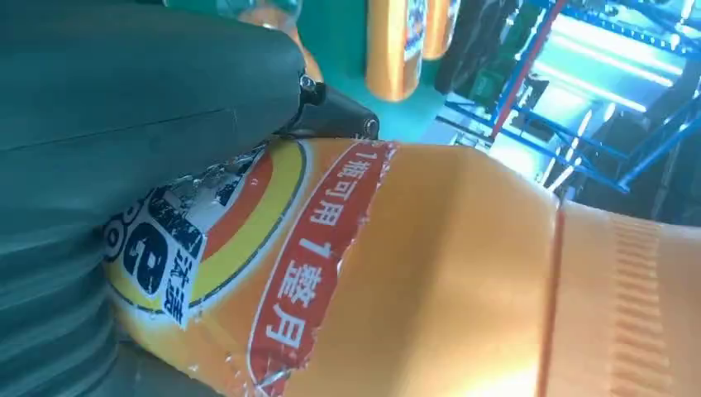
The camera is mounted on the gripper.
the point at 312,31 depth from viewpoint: 0.366 m
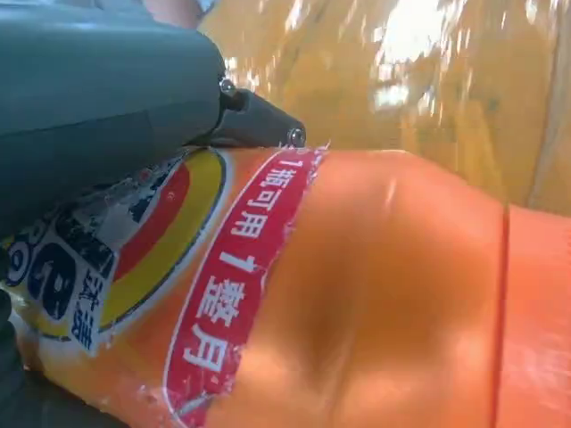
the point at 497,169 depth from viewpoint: 0.143 m
